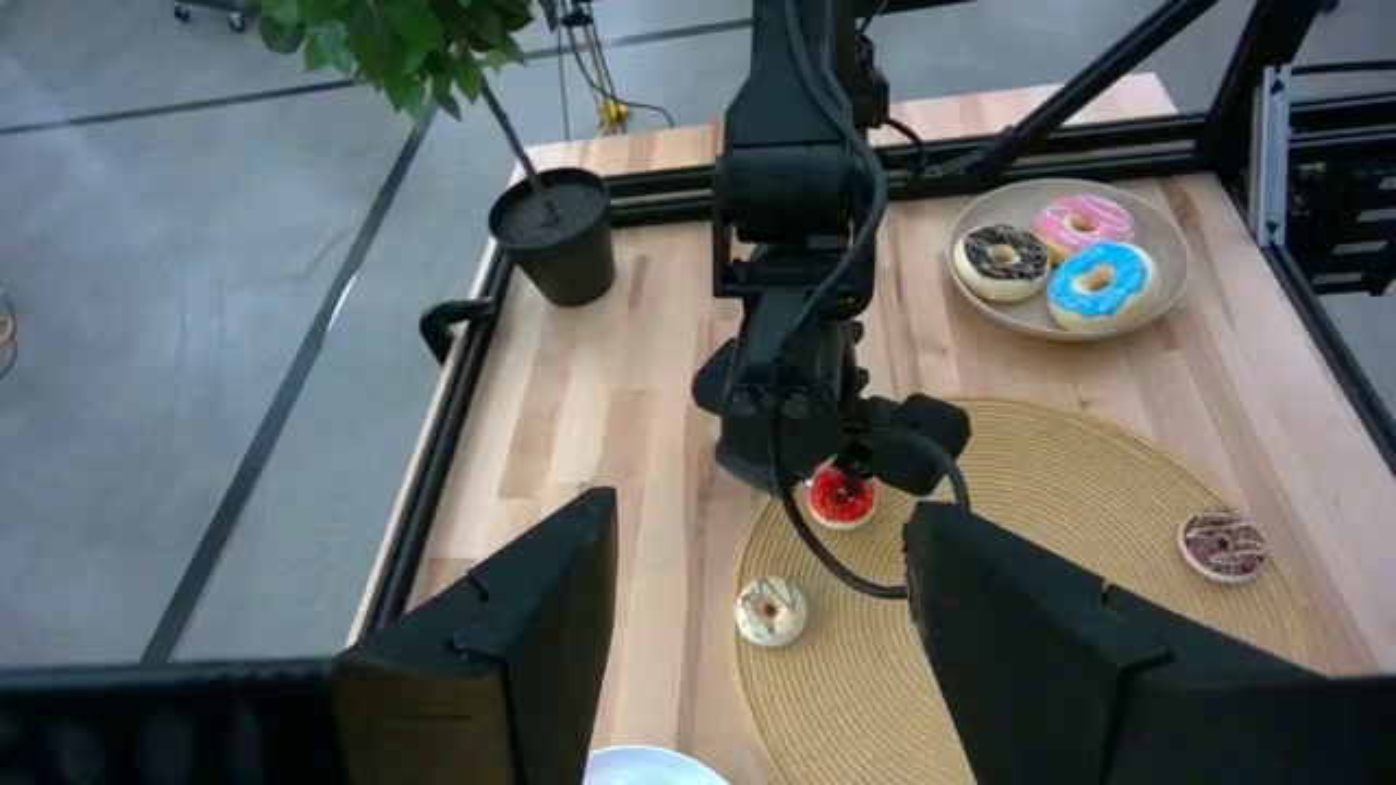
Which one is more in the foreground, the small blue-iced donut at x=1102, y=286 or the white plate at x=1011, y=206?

The small blue-iced donut

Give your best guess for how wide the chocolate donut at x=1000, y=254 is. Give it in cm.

7.9 centimeters

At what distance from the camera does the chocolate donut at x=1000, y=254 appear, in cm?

62.5 centimeters

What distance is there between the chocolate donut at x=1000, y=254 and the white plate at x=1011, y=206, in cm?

7.2 centimeters

